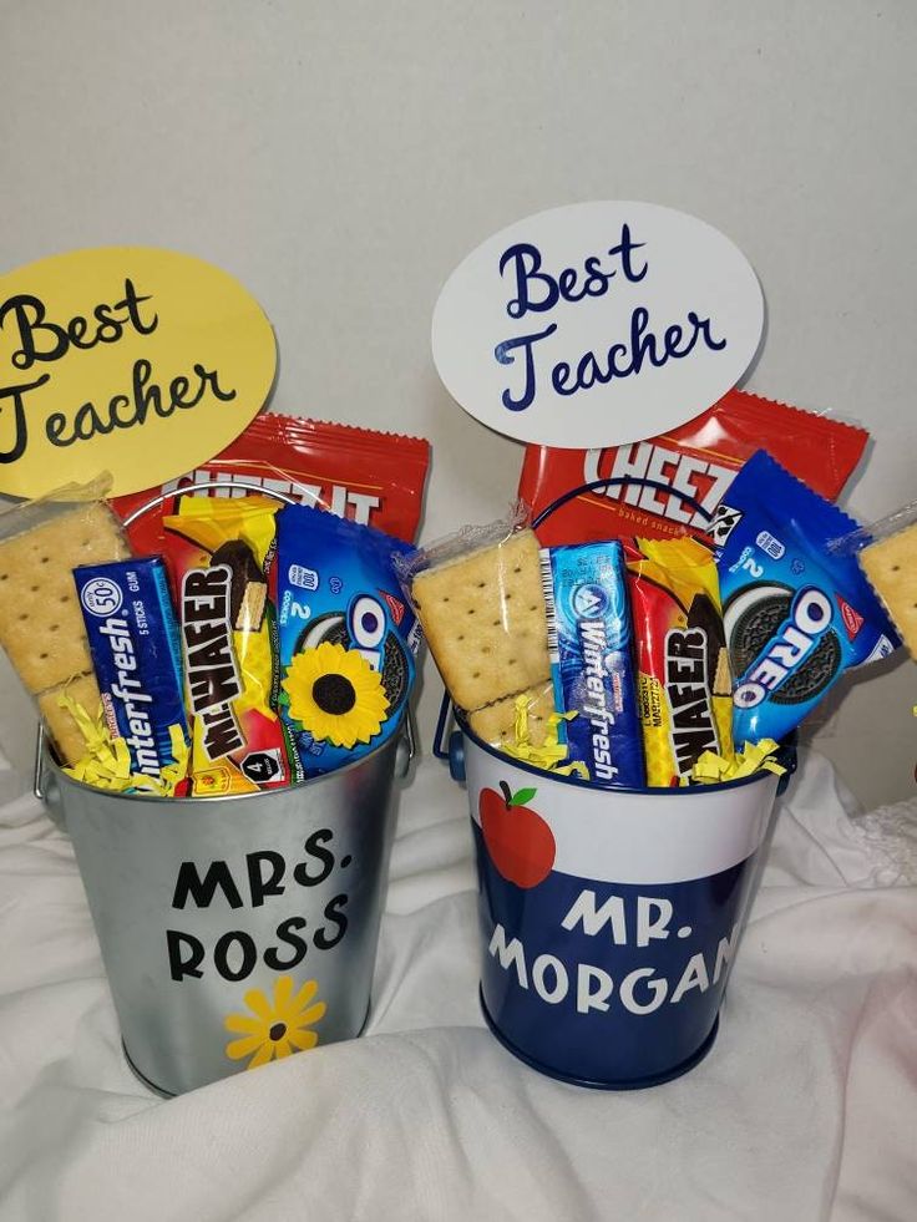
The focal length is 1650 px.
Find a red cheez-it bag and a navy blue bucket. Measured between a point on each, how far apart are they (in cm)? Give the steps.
Red cheez-it bag: at (685, 470), depth ≈ 58.2 cm
Navy blue bucket: at (609, 912), depth ≈ 51.9 cm
Difference in the image plane ≈ 14.8 cm
Depth difference = 58.2 - 51.9 = 6.3 cm
Distance = √(difference in the image plane² + depth difference²) = √(14.8² + 6.3²) = 16.1 cm
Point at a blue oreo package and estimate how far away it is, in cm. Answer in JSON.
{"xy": [789, 599], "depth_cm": 52.9}
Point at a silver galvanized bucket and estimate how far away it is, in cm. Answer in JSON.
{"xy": [234, 911], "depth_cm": 51.4}
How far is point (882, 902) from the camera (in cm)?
58.6
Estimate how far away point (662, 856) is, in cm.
51.2
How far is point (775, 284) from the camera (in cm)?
57.5
